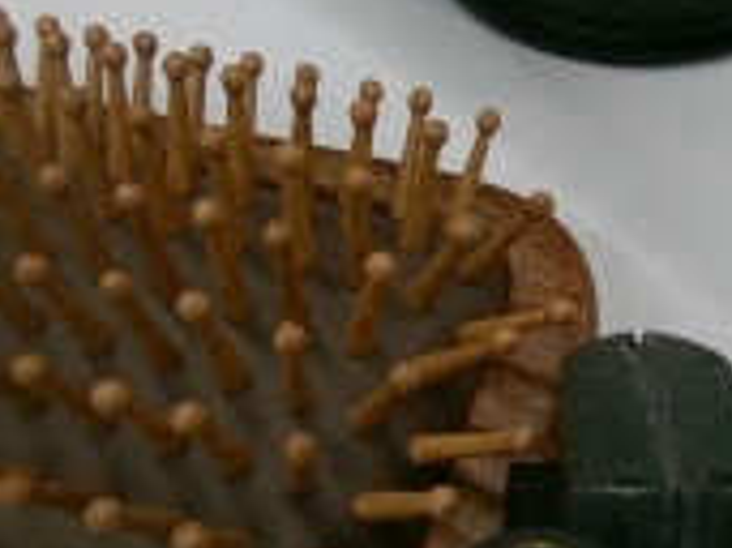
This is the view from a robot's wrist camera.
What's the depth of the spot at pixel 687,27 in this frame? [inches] 5.7 inches
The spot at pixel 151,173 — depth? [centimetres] 11.1 centimetres
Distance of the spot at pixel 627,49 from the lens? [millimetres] 149 millimetres
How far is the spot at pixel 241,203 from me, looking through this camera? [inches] 4.3 inches
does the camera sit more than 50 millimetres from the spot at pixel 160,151 yes
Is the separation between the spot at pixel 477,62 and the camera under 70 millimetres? no
